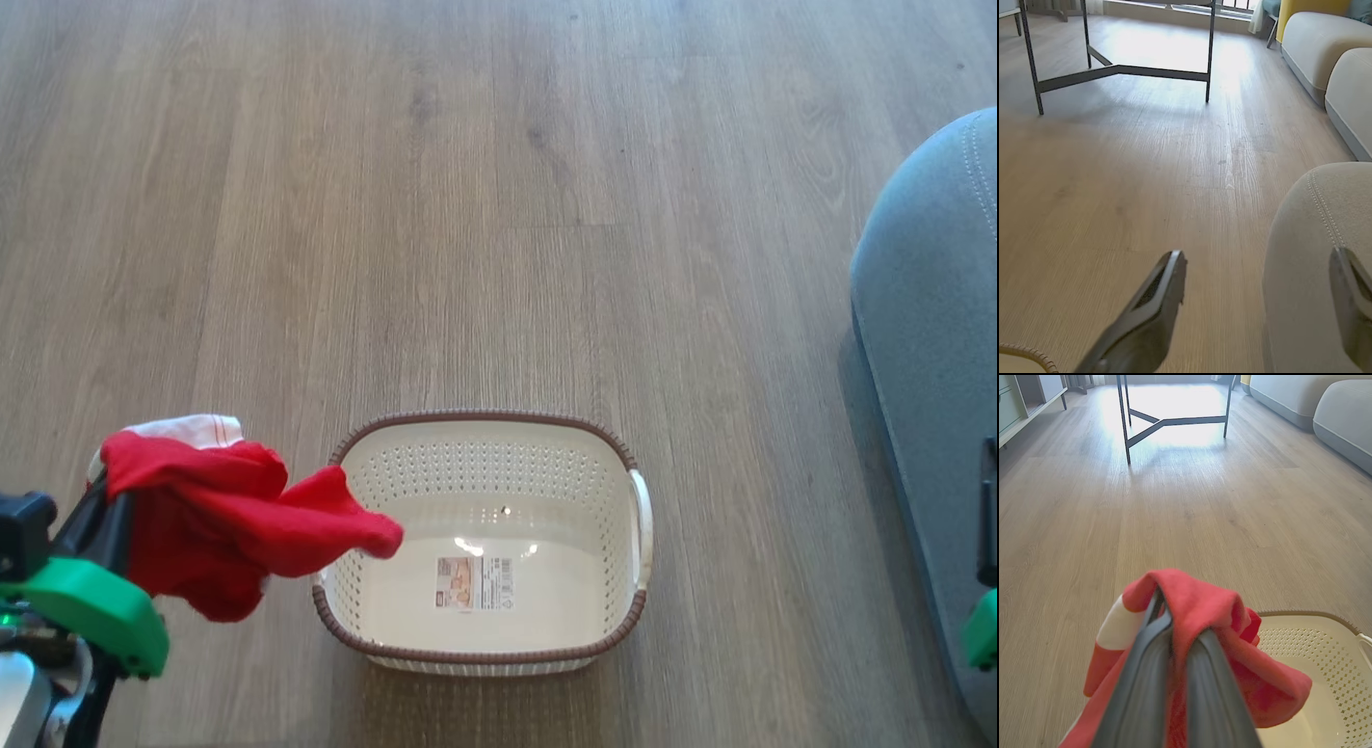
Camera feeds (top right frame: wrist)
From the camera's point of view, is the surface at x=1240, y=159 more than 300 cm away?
Nope.
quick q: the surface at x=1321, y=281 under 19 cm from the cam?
Nope.
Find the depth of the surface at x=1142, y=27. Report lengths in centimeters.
The depth is 293.2 cm.
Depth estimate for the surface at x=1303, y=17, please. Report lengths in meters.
2.072 m.
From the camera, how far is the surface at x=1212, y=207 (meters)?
Depth: 0.965 m.
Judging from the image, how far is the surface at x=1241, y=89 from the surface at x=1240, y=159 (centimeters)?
Estimated: 75.7 cm.
